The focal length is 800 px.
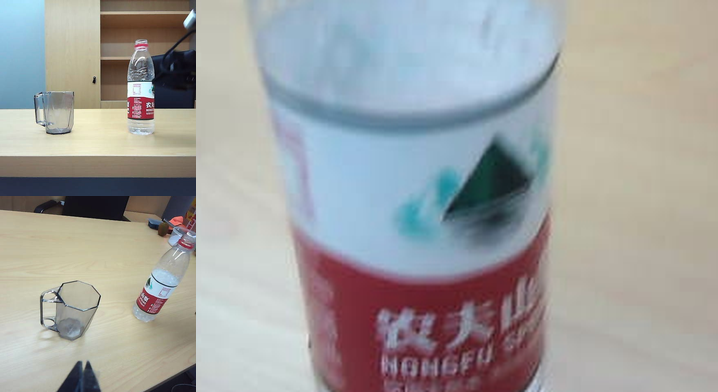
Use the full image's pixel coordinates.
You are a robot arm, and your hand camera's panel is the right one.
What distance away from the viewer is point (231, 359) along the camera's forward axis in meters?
0.261

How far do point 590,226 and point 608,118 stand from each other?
0.075 m

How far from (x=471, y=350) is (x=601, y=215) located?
5.76 inches

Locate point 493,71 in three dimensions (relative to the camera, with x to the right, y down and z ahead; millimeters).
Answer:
(7, -23, 145)

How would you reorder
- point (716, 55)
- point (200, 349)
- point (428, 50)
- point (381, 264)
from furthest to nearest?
point (716, 55) → point (200, 349) → point (381, 264) → point (428, 50)

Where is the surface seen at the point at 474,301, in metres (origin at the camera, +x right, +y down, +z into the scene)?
(0.004, 0.022, 0.172)

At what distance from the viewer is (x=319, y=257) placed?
0.170 m

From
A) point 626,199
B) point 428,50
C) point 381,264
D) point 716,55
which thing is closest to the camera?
point 428,50

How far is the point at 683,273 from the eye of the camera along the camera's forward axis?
0.950ft

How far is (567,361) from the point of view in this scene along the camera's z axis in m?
0.259

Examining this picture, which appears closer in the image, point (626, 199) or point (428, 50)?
point (428, 50)

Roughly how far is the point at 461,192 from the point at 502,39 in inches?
1.19

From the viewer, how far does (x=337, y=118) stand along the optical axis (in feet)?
0.479

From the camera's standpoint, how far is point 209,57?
0.423m

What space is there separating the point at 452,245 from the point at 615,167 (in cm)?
19.0

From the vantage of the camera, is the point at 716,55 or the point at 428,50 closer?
the point at 428,50

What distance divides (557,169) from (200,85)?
0.623 ft

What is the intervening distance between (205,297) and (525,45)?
0.181 meters

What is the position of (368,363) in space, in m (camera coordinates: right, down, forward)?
(-0.020, 0.038, 0.183)

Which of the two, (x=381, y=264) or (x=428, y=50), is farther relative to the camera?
(x=381, y=264)

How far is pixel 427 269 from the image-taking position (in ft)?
0.537

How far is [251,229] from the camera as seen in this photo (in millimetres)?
311

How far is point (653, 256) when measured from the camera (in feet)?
0.972
